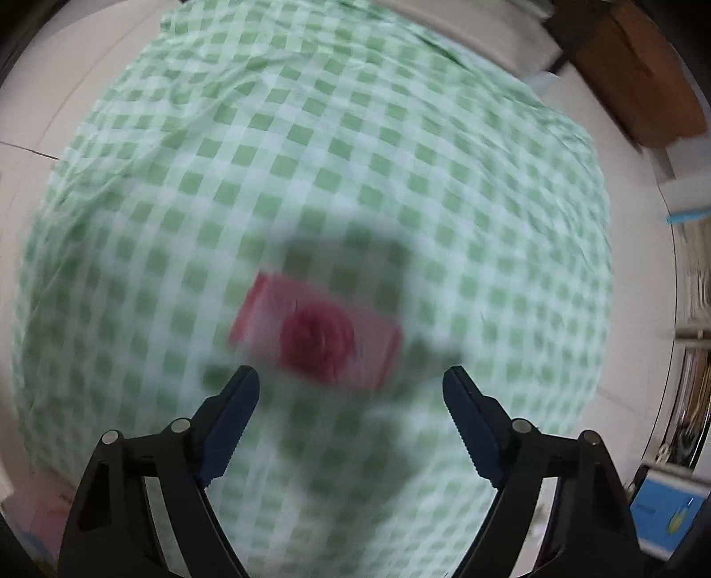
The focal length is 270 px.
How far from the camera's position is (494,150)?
0.501 ft

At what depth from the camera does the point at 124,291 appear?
107 mm

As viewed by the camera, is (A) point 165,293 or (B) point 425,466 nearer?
(A) point 165,293

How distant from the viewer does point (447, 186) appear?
14.4 cm

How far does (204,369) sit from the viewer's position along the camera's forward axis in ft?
0.38

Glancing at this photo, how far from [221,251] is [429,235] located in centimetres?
10.8

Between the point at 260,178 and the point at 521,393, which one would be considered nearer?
the point at 260,178

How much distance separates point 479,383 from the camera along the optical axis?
14.3 cm

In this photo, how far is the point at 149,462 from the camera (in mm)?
48

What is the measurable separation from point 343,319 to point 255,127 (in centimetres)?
11.5

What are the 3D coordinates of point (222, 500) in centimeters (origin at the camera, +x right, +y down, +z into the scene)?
(-7.3, 11.5, 11.1)

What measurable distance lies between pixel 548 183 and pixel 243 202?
22.0cm

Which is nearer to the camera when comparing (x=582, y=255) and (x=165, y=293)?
(x=165, y=293)

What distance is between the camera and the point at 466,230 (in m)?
0.15

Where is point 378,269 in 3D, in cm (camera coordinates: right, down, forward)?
(1.4, -1.4, 13.4)

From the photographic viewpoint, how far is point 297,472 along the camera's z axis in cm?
12.1

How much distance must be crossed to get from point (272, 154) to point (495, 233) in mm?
138
